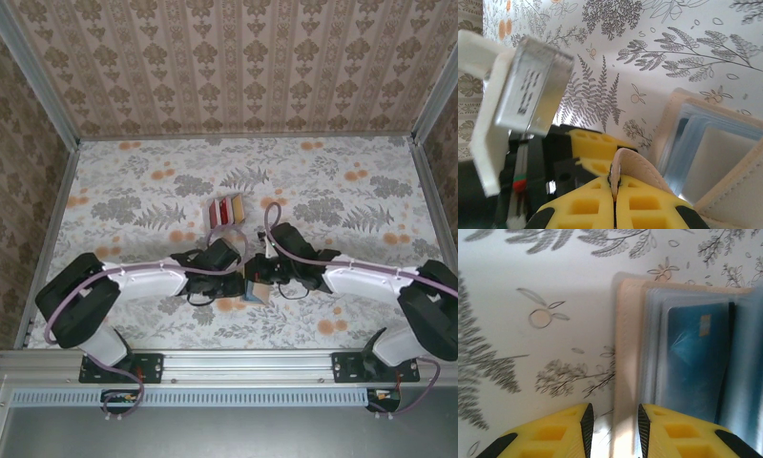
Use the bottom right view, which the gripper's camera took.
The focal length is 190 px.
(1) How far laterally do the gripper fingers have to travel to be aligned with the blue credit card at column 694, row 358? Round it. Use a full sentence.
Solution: The side offset from the fingertips to the blue credit card at column 694, row 358 works out to 5 centimeters right.
